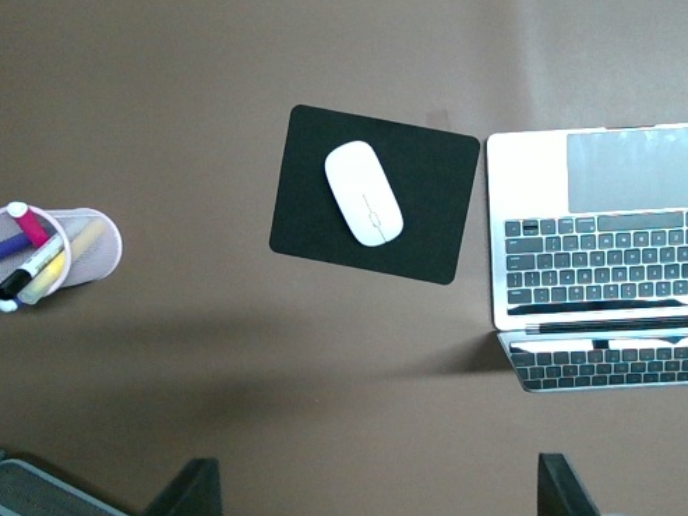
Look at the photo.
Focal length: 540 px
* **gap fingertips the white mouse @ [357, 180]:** 43 cm
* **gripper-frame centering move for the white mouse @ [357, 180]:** left 5 cm; up 11 cm
